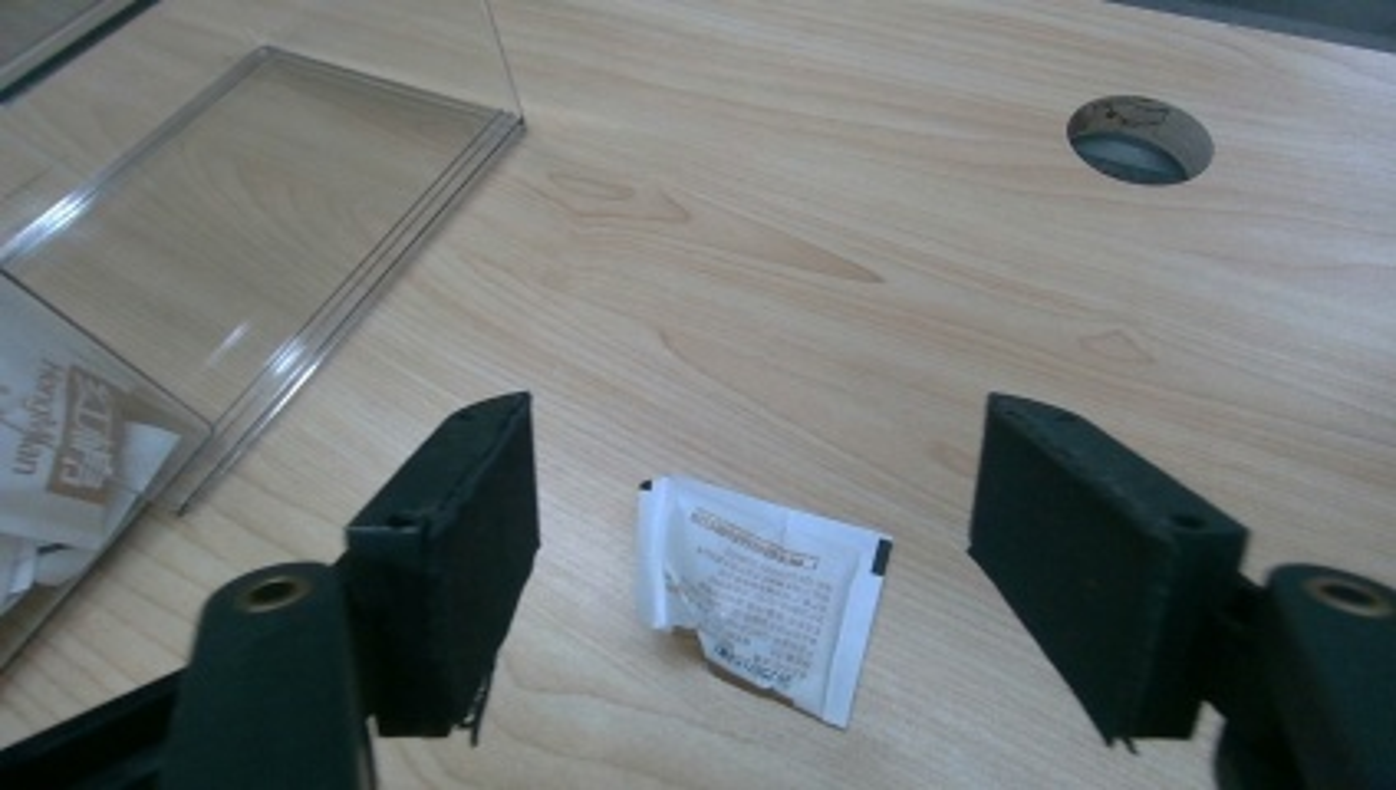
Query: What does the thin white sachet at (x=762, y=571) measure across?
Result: Approx. 5.9 centimeters.
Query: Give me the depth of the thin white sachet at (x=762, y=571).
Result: Approx. 18.0 centimeters.
